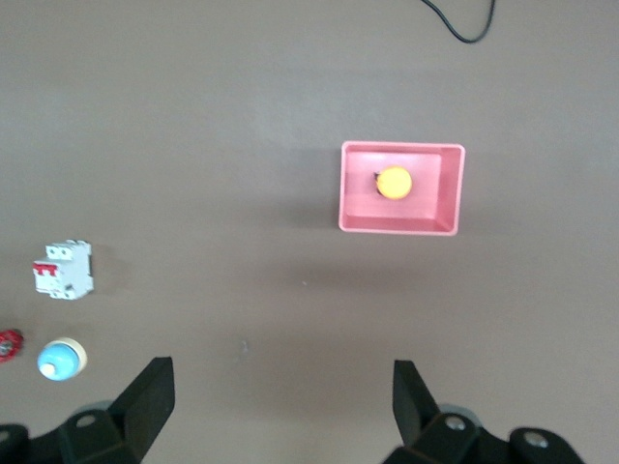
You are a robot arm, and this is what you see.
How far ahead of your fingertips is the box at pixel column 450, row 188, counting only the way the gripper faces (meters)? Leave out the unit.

0.319

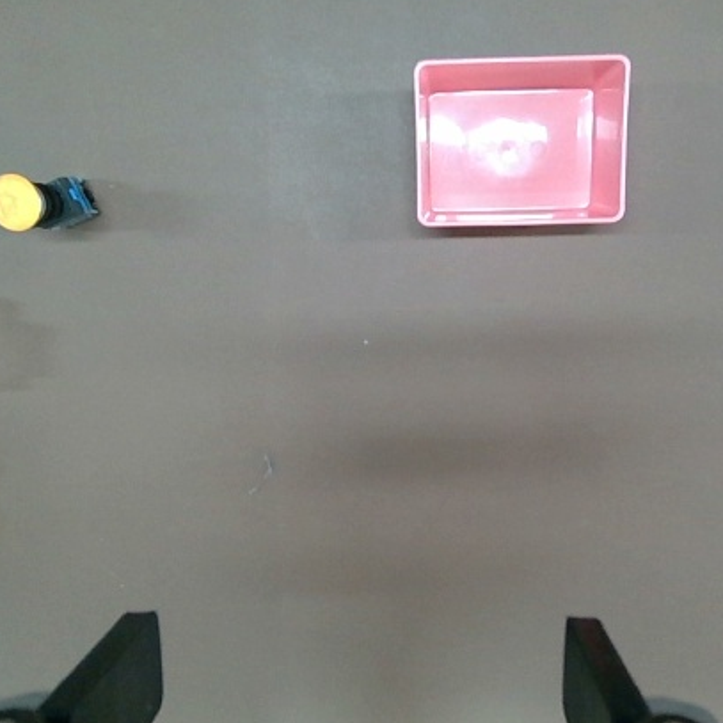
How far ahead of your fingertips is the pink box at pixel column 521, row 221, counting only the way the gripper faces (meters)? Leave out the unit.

0.350

